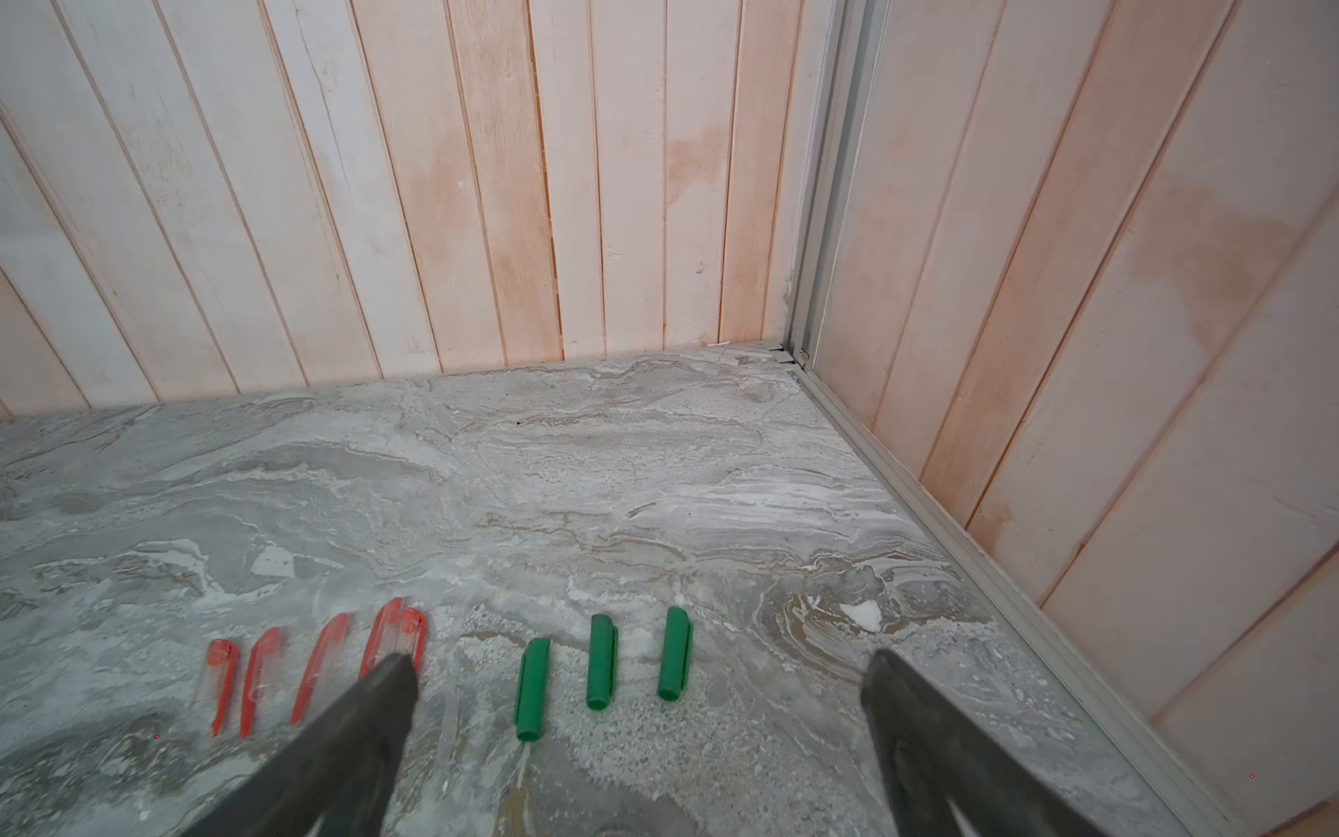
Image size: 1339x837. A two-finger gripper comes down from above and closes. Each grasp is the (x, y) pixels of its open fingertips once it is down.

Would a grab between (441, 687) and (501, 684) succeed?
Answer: No

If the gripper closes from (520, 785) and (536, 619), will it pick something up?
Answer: Yes

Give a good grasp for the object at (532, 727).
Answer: [[529, 760], [534, 635]]

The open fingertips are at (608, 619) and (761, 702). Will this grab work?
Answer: No

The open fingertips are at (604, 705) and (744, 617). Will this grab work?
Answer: No

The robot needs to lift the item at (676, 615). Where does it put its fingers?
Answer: [[669, 723], [679, 601]]

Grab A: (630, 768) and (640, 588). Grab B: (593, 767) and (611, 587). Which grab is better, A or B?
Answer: B

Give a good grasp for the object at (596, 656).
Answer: [[594, 735], [608, 606]]

